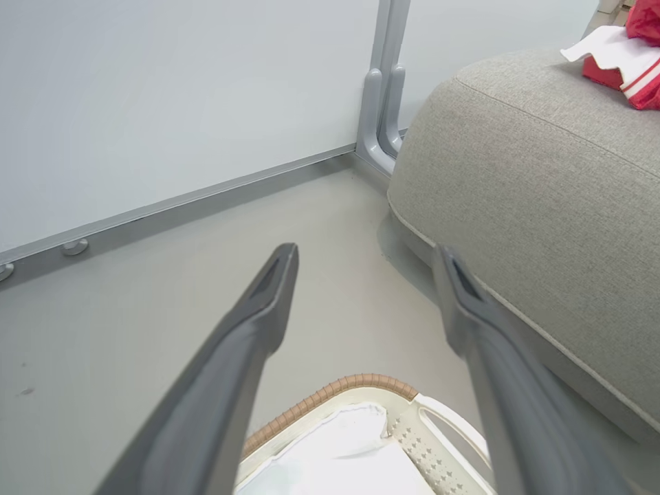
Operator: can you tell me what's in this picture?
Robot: a gripper's two grey fingers reach over a cream basket with something white in it, next to a grey upholstered piece of furniture with red and white fabric on top and pale panels behind.
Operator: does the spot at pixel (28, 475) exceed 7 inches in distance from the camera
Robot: yes
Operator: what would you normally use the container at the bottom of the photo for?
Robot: holding or carrying things like laundry
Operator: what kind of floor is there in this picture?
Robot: it's a smooth, plain grey floor.
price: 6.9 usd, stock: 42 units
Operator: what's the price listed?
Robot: 6.9 usd
